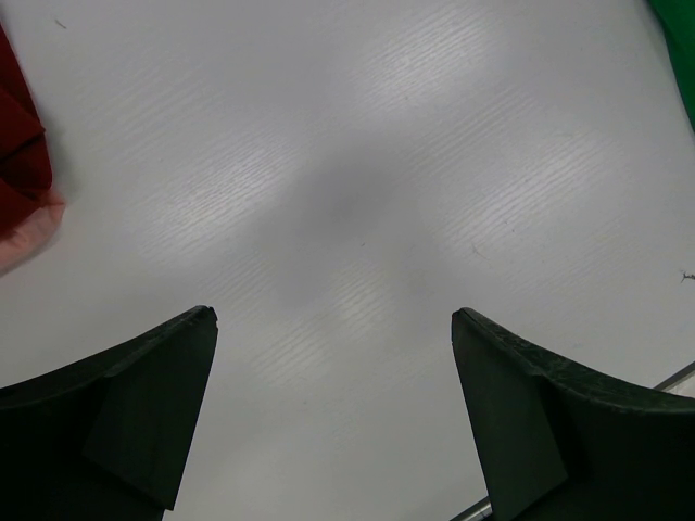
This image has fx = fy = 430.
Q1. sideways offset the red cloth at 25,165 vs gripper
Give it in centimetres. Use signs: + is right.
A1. -18

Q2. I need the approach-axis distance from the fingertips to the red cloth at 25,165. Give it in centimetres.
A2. 12

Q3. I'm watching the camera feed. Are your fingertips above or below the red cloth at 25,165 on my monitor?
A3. below

